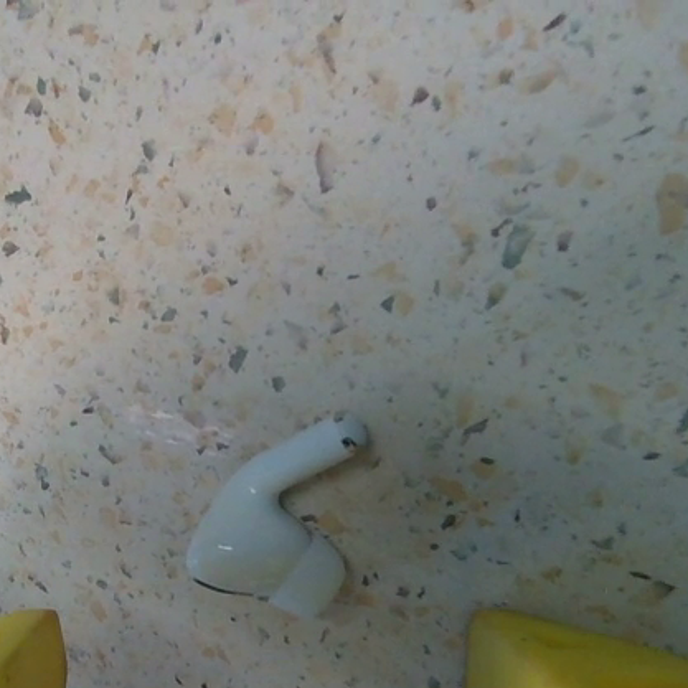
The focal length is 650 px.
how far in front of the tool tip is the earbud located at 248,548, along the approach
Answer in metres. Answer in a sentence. To be level with the earbud located at 248,548, the gripper must still advance 0.010 m.
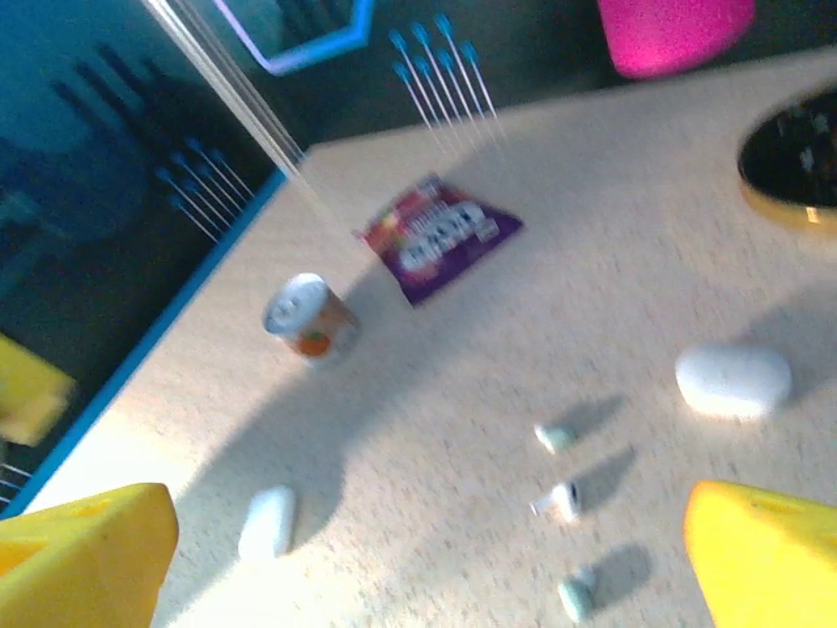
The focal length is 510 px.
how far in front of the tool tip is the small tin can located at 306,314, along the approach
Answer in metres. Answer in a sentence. To be level with the small tin can located at 306,314, the gripper must still advance 0.367 m.
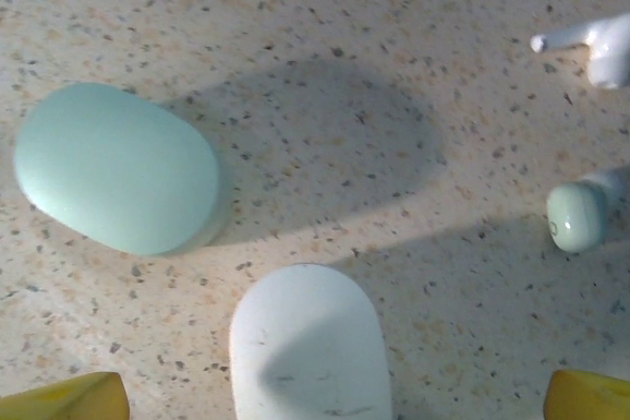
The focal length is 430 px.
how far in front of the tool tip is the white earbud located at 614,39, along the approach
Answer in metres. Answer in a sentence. To be level with the white earbud located at 614,39, the gripper must still advance 0.075 m.
